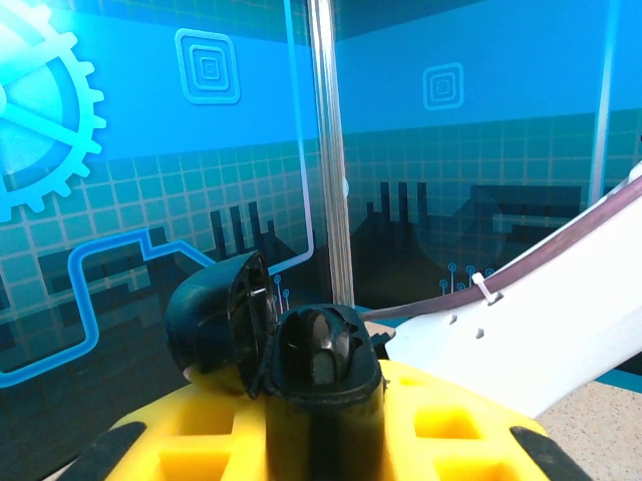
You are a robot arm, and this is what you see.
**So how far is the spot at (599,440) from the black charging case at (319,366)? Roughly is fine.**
approx. 603 mm

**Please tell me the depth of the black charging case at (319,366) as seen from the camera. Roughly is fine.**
approx. 64 mm

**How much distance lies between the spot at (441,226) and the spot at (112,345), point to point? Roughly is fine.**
approx. 613 mm

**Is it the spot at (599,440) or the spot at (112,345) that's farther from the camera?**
the spot at (112,345)

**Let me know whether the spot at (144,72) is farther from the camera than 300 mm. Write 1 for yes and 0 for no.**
1

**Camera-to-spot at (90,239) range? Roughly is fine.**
approx. 542 mm

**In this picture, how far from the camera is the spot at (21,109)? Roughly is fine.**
approx. 471 mm

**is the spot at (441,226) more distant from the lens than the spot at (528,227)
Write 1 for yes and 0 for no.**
1

